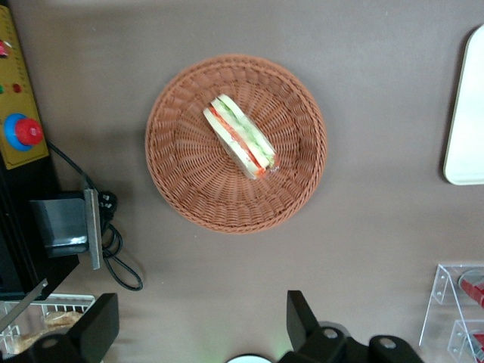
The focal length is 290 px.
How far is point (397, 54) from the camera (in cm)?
47.3
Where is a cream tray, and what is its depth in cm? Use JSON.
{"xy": [469, 113], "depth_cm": 49.5}
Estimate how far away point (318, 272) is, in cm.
61.1
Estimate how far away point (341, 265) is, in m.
0.604
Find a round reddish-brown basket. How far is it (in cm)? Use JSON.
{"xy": [181, 188], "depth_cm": 52.5}
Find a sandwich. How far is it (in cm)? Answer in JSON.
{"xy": [240, 138], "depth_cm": 42.6}
